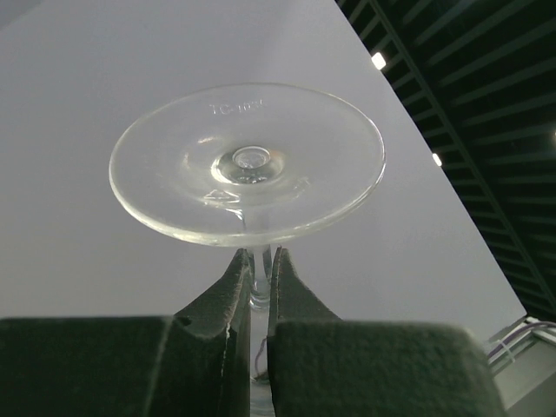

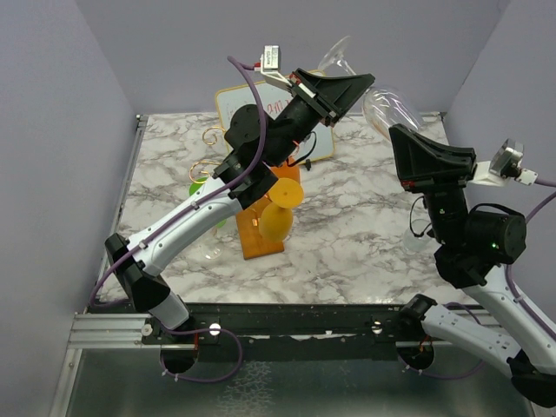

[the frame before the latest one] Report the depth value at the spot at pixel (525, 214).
2.03 metres
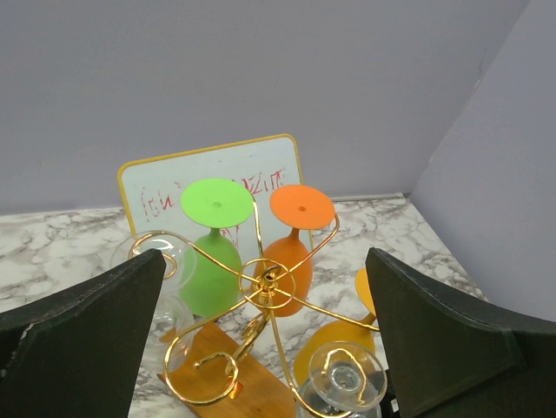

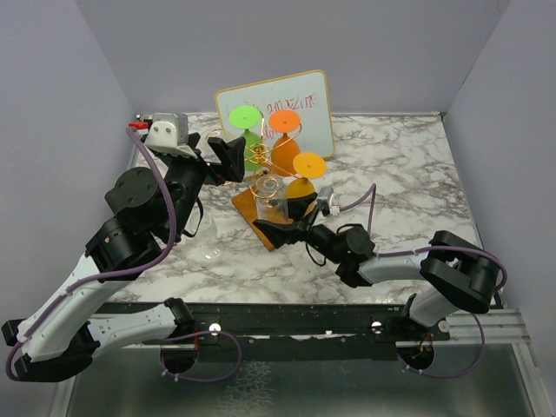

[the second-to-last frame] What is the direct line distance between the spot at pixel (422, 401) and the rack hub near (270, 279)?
0.24 metres
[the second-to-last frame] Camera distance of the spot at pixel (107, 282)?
0.10 metres
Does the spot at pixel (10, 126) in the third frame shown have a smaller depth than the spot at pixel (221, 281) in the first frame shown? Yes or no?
no
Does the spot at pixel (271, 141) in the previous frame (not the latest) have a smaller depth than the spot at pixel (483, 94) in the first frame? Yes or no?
yes
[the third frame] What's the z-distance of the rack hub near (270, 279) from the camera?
0.32 metres
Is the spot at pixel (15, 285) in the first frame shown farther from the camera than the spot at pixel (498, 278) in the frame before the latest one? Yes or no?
no
